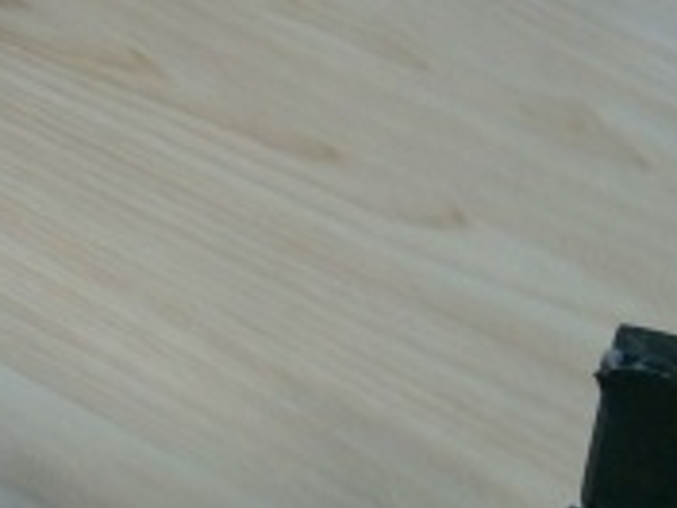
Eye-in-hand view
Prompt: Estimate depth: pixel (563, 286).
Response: Around 20.7 cm.

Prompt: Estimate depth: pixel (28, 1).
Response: Around 20.0 cm.

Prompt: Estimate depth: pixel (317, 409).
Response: Around 15.1 cm.

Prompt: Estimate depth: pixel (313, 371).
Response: Around 15.7 cm.

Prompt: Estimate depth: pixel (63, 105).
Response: Around 17.9 cm.

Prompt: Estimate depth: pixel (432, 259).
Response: Around 19.4 cm.

